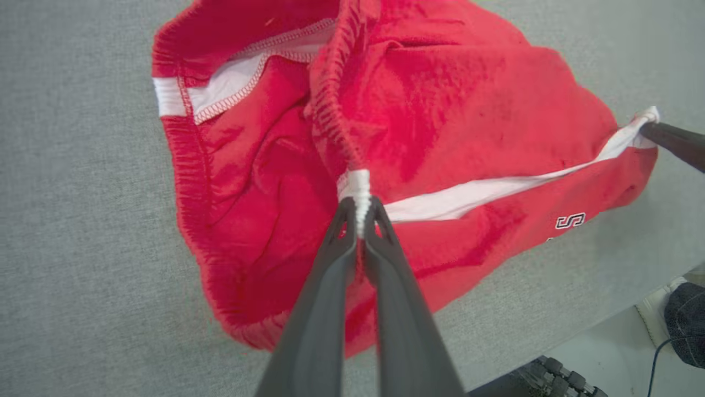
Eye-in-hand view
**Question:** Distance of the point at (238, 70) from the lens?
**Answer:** 16.5 cm.

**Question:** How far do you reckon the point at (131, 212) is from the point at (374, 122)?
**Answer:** 15.0 cm.

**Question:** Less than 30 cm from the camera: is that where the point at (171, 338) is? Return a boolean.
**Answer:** True

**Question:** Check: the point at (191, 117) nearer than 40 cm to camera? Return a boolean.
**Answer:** True

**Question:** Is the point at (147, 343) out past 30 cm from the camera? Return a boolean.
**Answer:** False

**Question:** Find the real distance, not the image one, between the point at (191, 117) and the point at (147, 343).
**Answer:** 12.9 cm.

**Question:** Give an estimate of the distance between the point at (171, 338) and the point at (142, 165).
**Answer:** 10.0 cm.

